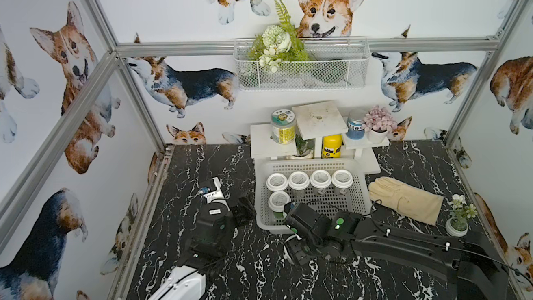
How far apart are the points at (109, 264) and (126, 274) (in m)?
0.056
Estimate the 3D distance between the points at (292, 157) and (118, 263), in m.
0.659
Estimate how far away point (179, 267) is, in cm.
58.5
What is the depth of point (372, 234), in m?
0.550
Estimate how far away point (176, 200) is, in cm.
107.5
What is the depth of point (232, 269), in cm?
91.2
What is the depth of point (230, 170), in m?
1.161
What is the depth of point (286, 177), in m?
1.031
